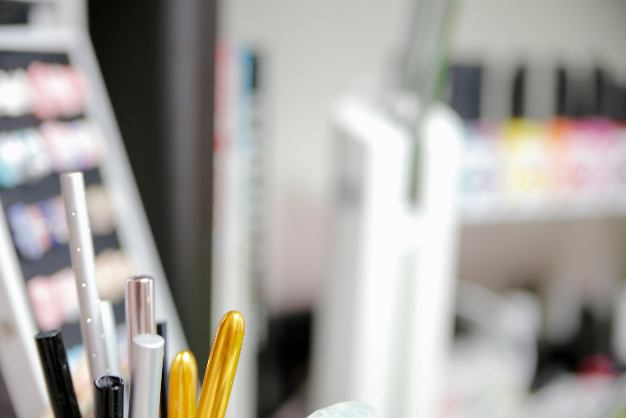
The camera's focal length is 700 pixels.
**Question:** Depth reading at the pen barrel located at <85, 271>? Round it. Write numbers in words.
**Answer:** Twenty-seven centimetres

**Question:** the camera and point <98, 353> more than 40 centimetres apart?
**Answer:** No

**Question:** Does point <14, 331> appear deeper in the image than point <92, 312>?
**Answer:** Yes

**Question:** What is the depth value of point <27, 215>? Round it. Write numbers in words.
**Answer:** Forty centimetres

